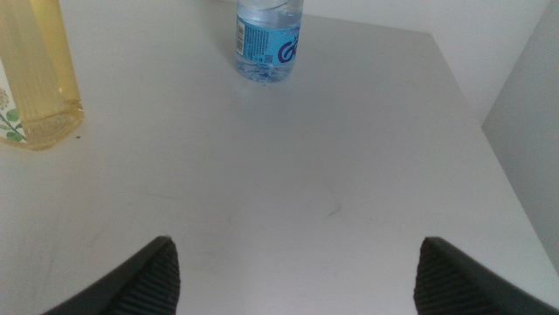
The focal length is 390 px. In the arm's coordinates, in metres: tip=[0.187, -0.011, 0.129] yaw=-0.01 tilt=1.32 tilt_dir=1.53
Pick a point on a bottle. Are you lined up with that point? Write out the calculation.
Bottle: pixel (268, 17)
Going straight down, the gripper lands: below the picture
Error right in the picture: about -0.016 m
Error up in the picture: about 0.307 m
Picture right, in the arm's axes = (cos(yaw), sin(yaw)) = (cos(-0.01), sin(-0.01)) = (1.000, -0.010)
Picture up, in the arm's axes = (-sin(yaw), cos(yaw)) = (0.010, 1.000)
Move = error right * picture right + error up * picture up = -0.016 * (1.000, -0.010) + 0.307 * (0.010, 1.000) = (-0.013, 0.307) m
Goal = tip + move = (0.187, -0.011) + (-0.013, 0.307) = (0.174, 0.296) m
Length of the move = sqrt((-0.013)^2 + 0.307^2) = 0.307 m
Lined up (within 0.02 m)? 0.307 >= 0.02, so no
